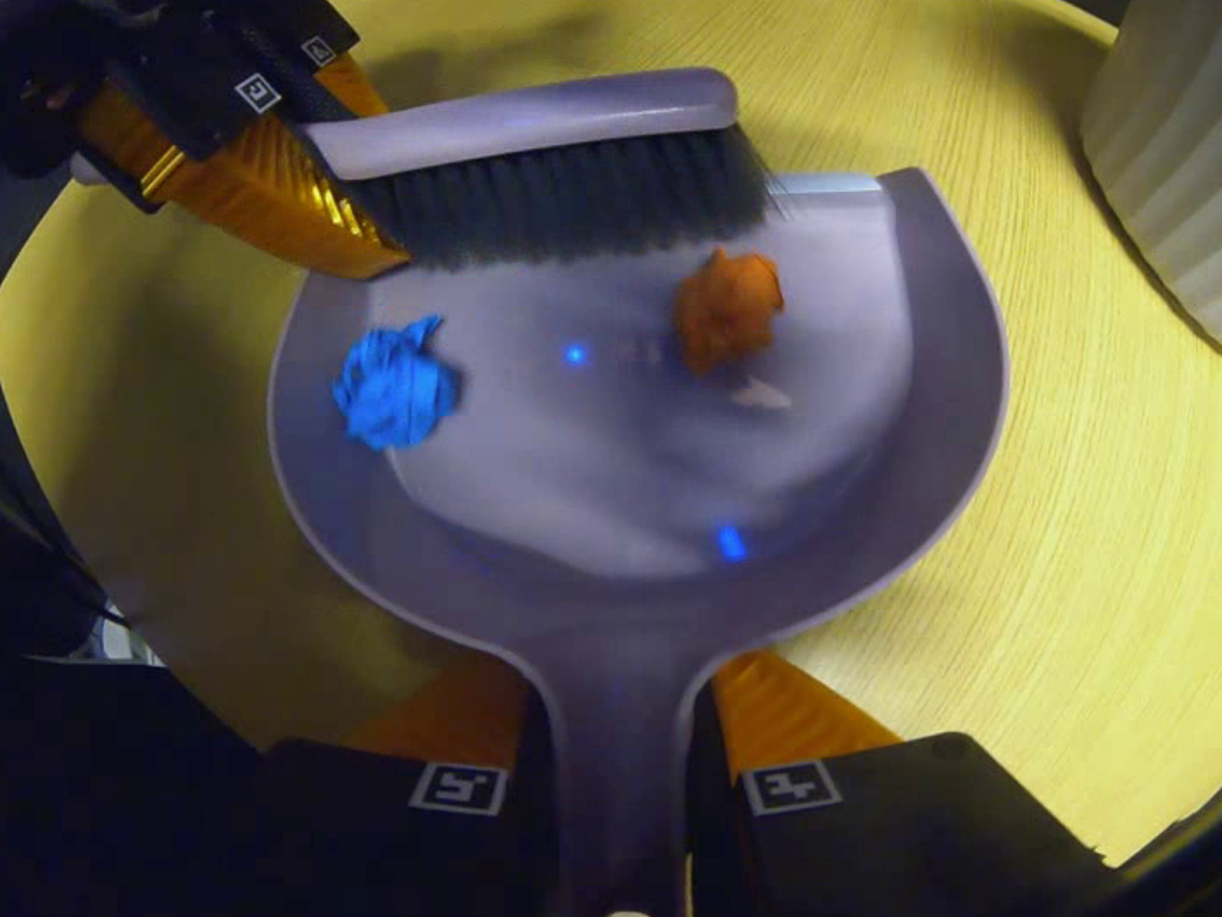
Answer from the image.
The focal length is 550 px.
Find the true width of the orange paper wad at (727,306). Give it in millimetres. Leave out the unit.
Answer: 33
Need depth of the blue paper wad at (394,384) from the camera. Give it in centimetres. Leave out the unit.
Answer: 16.0
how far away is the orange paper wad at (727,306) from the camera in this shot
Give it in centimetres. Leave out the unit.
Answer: 15.0
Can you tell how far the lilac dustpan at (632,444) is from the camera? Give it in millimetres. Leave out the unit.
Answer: 154
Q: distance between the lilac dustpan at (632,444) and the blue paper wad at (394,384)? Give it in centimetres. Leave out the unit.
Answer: 7.6
